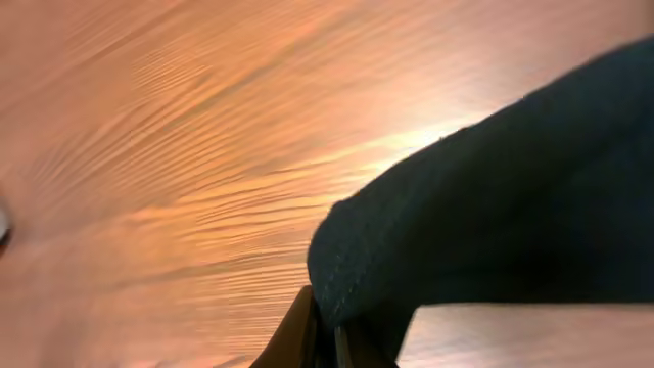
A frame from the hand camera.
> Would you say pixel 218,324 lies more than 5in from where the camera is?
yes
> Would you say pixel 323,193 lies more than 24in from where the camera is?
no
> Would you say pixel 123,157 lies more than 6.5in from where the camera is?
yes
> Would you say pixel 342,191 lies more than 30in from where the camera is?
no
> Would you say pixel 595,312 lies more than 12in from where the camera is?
no
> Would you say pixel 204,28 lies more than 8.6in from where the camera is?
yes
